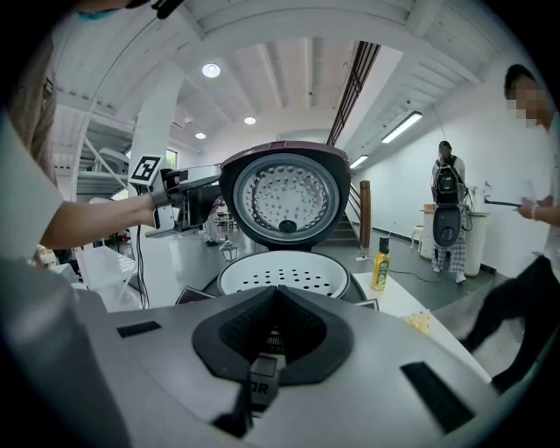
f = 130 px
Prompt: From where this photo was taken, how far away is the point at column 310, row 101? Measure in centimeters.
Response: 514.7 centimeters

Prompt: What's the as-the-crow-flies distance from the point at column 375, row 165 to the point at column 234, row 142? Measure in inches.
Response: 284.3 inches

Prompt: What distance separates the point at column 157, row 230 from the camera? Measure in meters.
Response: 0.182 meters

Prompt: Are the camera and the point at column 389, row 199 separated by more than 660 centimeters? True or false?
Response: False

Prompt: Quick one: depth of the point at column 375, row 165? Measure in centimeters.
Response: 350.4 centimeters

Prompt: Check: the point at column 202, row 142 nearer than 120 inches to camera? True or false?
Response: False

